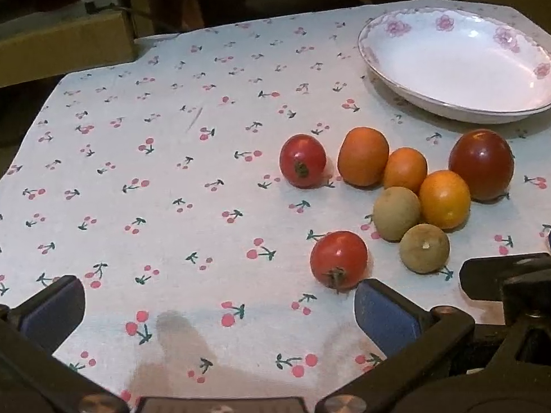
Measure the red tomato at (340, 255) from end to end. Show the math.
True size ≈ 2.7 cm
Endpoints: (328, 286), (351, 232)
Apparent size = √((351 − 328)² + (286 − 232)²) = 59 px
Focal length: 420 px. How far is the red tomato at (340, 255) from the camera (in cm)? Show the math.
Depth = focal length × true size ÷ apparent size = 420 × 2.7 ÷ 59 = 19.2 cm
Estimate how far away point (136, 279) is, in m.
0.22
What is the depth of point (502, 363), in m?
0.06
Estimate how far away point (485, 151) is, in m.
0.20
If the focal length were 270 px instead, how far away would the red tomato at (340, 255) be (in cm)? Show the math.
Depth = focal length × true size ÷ apparent size = 270 × 2.7 ÷ 59 = 12.4 cm
